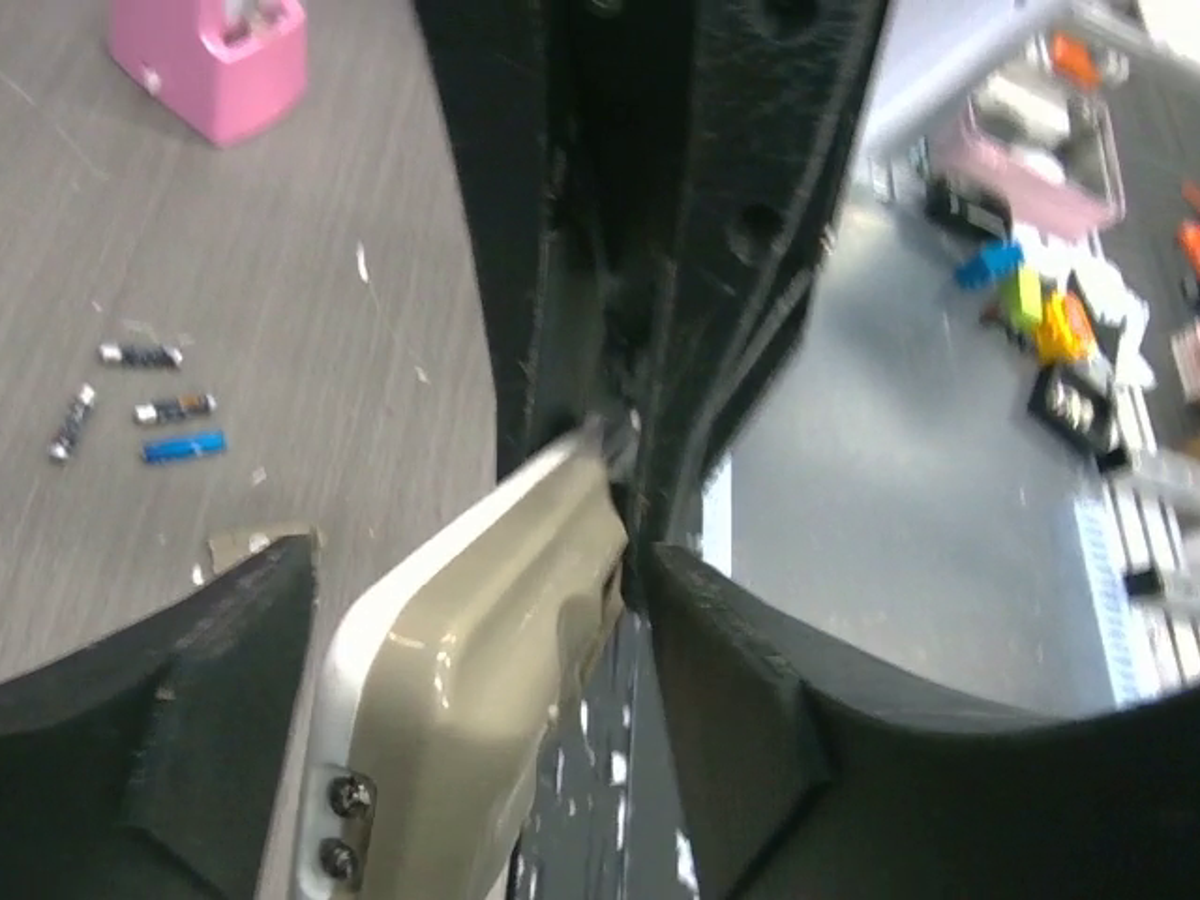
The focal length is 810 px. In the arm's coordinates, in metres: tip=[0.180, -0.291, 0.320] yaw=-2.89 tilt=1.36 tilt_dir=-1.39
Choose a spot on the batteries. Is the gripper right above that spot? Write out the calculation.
Batteries: pixel (149, 411)
Spot straight below the gripper: (473, 551)
Gap right in the picture ≈ -0.099 m
Gap up in the picture ≈ 0.172 m
Picture right, in the arm's axes = (cos(yaw), sin(yaw)) = (cos(-2.89), sin(-2.89)) = (-0.969, -0.249)
Picture up, in the arm's axes = (-sin(yaw), cos(yaw)) = (0.249, -0.969)
Move = gap right × picture right + gap up × picture up = -0.099 × (-0.969, -0.249) + 0.172 × (0.249, -0.969) = (0.139, -0.142) m
New position = tip + move = (0.180, -0.291) + (0.139, -0.142) = (0.319, -0.433) m
Distance to move = √(0.139² + (-0.142)²) = 0.199 m
Lined up (within 0.02 m)? 0.199 ≥ 0.02, so no
